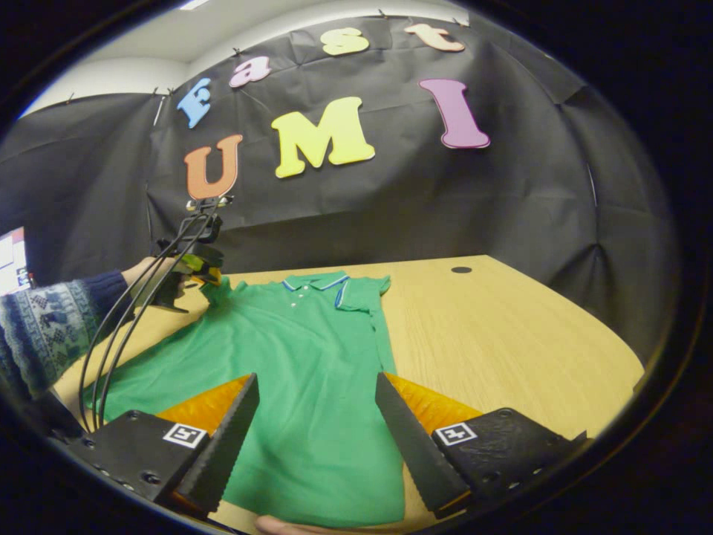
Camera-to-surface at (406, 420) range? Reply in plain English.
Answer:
The surface at (406, 420) is at a depth of 9.0 centimeters.
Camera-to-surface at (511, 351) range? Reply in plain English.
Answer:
The surface at (511, 351) is at a depth of 23.8 centimeters.
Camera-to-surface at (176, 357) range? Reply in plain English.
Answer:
The surface at (176, 357) is at a depth of 26.0 centimeters.
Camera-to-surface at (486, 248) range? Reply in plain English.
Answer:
The surface at (486, 248) is at a depth of 67.4 centimeters.
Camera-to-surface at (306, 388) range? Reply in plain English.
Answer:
The surface at (306, 388) is at a depth of 22.3 centimeters.
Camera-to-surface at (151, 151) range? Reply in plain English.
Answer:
The surface at (151, 151) is at a depth of 70.9 centimeters.
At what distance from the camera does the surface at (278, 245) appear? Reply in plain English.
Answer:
The picture puts the surface at (278, 245) at a depth of 77.0 centimeters.
